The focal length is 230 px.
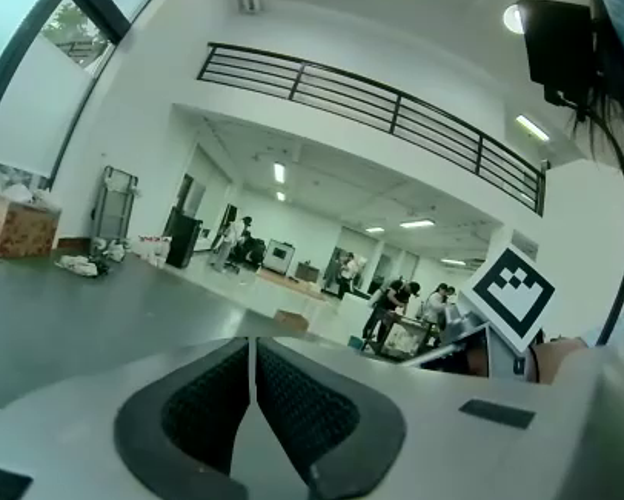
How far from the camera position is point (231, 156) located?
498.4 cm

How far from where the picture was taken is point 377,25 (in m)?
2.886

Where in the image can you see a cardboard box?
[20,228]

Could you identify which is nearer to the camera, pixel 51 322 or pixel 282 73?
pixel 51 322

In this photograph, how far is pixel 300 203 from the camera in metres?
6.330

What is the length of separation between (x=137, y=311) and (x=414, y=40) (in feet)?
17.210

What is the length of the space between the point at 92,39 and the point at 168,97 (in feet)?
4.316

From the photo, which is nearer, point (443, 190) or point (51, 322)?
point (51, 322)

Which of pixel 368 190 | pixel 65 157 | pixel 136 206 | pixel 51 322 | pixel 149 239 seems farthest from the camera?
pixel 368 190

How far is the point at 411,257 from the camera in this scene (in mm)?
6972

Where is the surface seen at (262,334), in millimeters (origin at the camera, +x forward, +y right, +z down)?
(2284, -476, 868)

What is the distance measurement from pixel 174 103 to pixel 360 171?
121.00 inches

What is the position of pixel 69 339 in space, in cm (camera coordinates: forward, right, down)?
(82.6, -128.9, 56.3)

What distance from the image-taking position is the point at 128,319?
1351mm

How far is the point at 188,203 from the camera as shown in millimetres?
4663

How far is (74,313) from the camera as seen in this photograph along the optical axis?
1.016 meters

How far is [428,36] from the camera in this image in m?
2.935

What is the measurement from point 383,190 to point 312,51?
2605 millimetres
